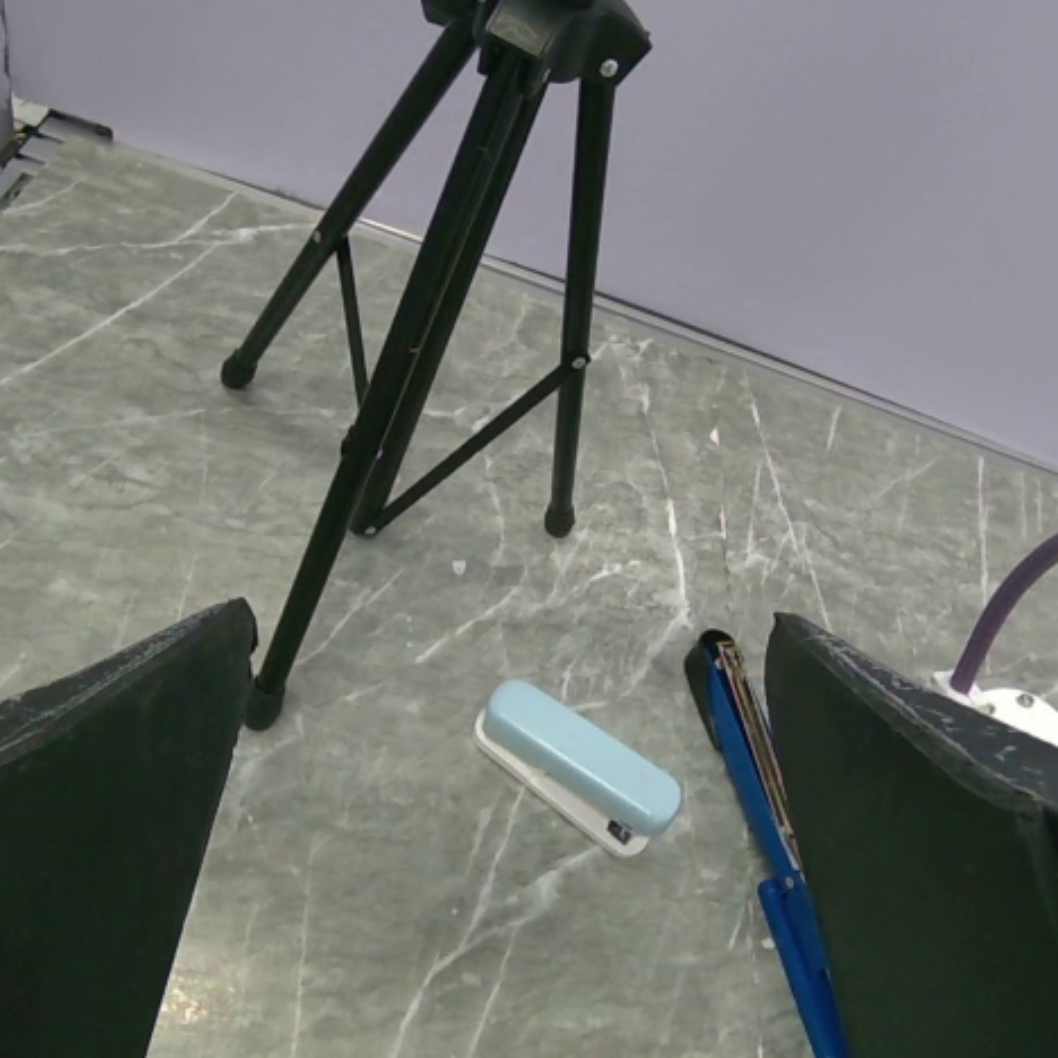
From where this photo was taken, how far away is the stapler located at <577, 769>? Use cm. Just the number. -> 42.0
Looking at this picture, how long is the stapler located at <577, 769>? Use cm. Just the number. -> 10.1
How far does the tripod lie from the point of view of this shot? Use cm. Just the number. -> 26.4
